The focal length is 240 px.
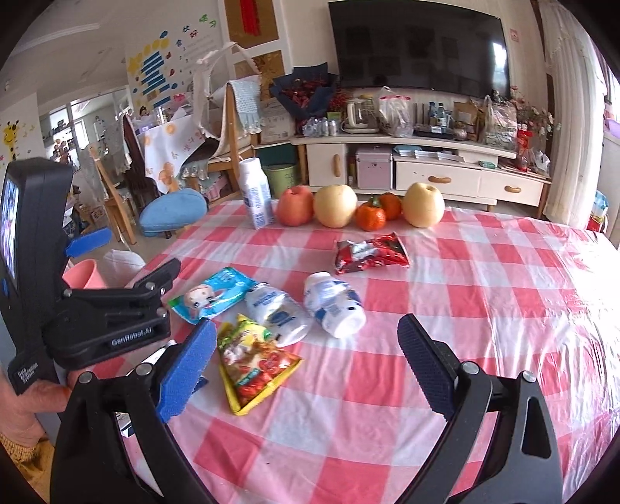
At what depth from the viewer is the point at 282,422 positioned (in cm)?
17.3

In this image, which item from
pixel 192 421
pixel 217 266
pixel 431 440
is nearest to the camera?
pixel 431 440

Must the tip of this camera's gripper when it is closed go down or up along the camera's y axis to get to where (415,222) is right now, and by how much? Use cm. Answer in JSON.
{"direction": "up", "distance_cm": 9.1}

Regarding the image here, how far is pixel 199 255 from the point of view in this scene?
416 mm

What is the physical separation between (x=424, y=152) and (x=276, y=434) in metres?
1.49

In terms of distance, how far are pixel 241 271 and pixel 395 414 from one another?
28.9 centimetres

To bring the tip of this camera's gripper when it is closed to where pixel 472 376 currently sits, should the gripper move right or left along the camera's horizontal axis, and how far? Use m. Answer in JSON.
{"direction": "right", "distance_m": 0.056}

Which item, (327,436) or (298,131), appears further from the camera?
(298,131)

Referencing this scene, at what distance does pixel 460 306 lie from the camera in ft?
0.80

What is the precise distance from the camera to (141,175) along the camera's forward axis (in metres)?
1.24

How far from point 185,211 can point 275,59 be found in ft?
4.51

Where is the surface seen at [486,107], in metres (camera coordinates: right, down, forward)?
(1.083, -0.876, 0.911)

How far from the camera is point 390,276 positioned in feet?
1.02

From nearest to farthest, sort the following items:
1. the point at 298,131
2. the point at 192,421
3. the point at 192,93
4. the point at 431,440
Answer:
the point at 431,440
the point at 192,421
the point at 192,93
the point at 298,131

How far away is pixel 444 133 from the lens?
1113mm

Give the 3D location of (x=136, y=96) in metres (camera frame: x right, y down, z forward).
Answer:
(-1.948, -1.789, 1.734)

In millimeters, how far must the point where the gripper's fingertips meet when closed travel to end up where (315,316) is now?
123

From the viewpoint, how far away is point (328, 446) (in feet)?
0.49

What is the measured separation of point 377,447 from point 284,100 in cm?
161.2

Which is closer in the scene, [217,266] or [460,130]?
[217,266]

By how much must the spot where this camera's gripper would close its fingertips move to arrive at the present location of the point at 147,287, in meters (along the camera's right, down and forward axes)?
(-0.105, -0.014, 0.000)

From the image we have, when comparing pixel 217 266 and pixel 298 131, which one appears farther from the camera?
pixel 298 131

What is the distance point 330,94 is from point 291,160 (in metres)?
0.53

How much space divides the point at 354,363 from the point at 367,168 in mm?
1284

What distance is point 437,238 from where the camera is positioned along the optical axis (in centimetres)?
36.4

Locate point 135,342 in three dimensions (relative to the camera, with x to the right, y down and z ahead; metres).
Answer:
(-0.098, 0.051, 0.103)

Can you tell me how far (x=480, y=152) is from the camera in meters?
1.04
